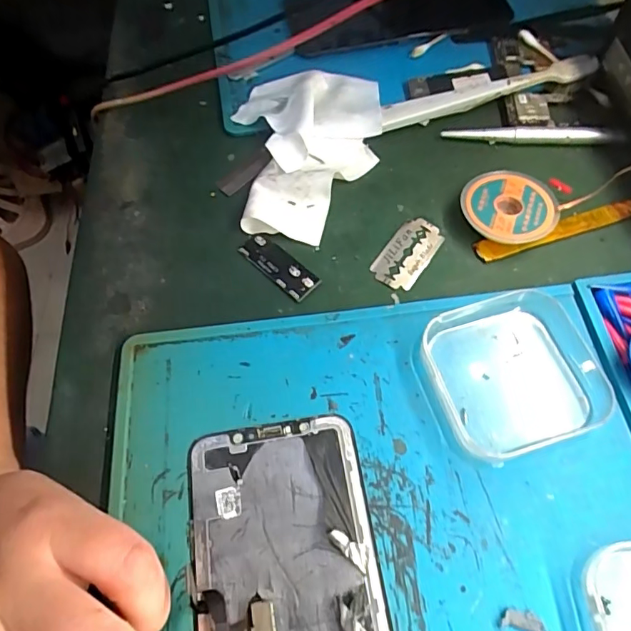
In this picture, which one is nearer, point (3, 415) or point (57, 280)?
point (3, 415)

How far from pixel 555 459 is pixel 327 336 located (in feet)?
0.341

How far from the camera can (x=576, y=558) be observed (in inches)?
6.98

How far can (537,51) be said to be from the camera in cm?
29.3

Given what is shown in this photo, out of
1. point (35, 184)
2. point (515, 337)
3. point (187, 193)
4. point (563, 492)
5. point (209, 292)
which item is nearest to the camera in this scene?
point (563, 492)

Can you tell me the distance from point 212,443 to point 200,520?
1.12 inches

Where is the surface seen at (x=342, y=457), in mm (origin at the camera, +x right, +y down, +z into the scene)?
(11, 56, 196)

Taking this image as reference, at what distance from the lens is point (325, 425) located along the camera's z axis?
0.662 ft

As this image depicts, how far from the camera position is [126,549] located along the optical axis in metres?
0.152

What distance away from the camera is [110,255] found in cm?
24.5

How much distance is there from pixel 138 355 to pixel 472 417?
14.6cm

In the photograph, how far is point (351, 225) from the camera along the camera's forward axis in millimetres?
253

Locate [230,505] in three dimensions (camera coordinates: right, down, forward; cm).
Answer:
(-3.2, 7.2, 18.8)

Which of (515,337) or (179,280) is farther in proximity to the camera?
(179,280)

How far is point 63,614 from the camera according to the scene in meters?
0.135

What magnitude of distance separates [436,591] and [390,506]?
32mm

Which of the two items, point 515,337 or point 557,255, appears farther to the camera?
point 557,255

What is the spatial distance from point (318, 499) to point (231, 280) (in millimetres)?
110

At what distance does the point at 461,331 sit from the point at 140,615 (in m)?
0.159

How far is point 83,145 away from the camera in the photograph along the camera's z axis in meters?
1.108

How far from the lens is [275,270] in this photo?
0.239 m

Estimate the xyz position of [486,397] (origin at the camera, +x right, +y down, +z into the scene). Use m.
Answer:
(0.071, 0.034, 0.205)

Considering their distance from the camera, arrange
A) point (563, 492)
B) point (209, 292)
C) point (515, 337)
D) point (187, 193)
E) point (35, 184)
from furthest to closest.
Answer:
point (35, 184) → point (187, 193) → point (209, 292) → point (515, 337) → point (563, 492)
